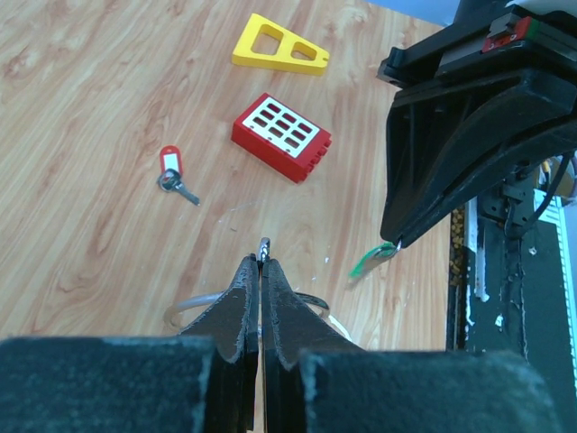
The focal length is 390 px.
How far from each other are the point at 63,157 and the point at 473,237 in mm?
474

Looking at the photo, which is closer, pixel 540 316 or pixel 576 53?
pixel 576 53

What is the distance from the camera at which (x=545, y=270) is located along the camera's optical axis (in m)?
0.470

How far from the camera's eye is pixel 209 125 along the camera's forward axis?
0.466 meters

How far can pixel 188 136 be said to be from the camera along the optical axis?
45.1cm

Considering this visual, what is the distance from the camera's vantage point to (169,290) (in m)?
0.364

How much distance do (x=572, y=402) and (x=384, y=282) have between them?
0.215 meters

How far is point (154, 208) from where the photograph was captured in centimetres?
40.0

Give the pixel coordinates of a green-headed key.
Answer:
(366, 262)

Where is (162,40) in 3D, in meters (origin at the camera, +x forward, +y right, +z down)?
(0.516, -0.170, -0.238)

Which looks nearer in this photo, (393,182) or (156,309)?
(393,182)

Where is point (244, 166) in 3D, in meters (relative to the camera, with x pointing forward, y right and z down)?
(0.449, -0.051, -0.058)

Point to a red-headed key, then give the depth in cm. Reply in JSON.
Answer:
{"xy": [173, 171], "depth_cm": 41.8}

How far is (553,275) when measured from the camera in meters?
0.468

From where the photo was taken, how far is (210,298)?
1.208 feet

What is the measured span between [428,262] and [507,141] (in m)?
0.283

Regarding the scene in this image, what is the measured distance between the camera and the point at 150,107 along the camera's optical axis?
0.459 meters

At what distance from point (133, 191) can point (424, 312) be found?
1.082ft
